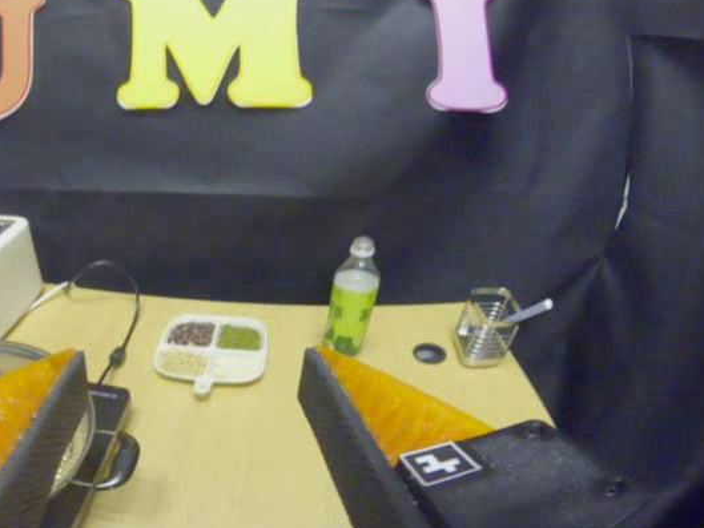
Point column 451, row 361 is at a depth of 671 mm.
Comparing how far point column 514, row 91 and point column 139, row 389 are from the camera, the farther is point column 514, row 91.
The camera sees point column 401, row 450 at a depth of 99 mm.
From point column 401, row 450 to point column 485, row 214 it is 831 mm.
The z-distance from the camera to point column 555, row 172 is 847 mm.
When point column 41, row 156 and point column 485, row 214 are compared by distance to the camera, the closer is point column 41, row 156.
